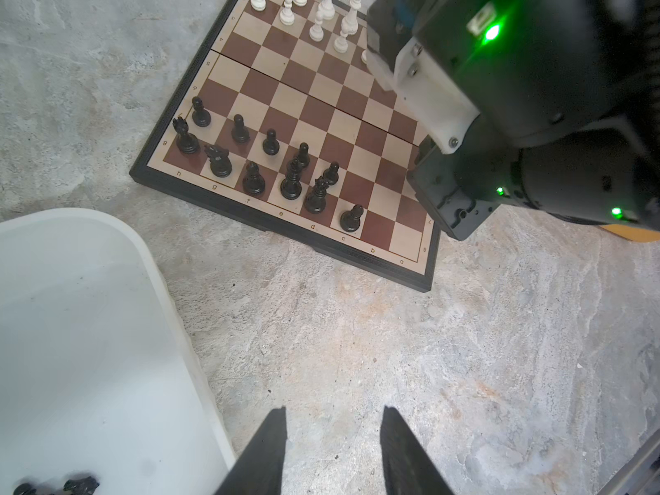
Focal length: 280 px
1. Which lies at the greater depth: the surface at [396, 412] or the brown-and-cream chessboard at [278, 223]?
the brown-and-cream chessboard at [278, 223]
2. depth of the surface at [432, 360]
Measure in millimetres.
269mm
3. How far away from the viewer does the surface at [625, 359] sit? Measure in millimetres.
322mm
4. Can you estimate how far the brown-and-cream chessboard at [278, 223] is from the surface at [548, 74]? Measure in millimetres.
208mm
